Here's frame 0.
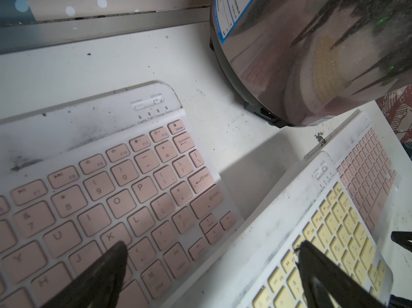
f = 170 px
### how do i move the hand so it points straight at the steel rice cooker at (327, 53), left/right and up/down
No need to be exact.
8 centimeters right and 9 centimeters up, roughly.

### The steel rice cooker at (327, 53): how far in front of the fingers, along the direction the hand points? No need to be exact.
I'd say 7 centimeters.

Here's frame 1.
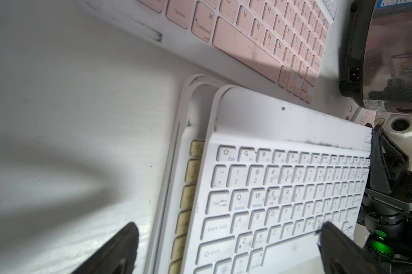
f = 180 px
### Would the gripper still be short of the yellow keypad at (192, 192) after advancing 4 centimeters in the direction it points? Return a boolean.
false

